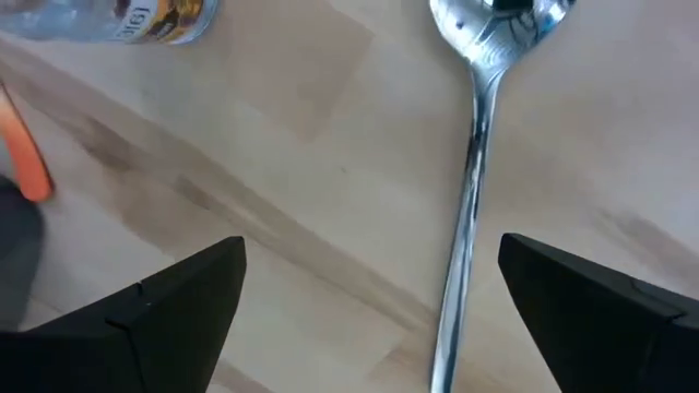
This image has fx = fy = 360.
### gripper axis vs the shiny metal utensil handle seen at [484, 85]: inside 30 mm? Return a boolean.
false

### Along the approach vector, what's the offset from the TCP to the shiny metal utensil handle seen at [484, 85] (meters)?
approximately 0.019 m

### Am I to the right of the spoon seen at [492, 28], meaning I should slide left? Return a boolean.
false

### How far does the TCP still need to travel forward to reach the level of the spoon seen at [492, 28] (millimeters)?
approximately 11 mm

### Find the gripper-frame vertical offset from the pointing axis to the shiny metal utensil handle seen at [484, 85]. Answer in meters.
up: 0.049 m

